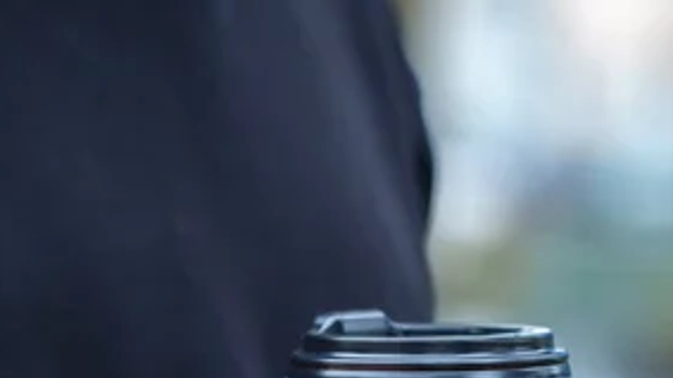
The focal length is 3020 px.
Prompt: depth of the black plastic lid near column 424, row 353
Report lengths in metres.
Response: Roughly 0.951 metres.

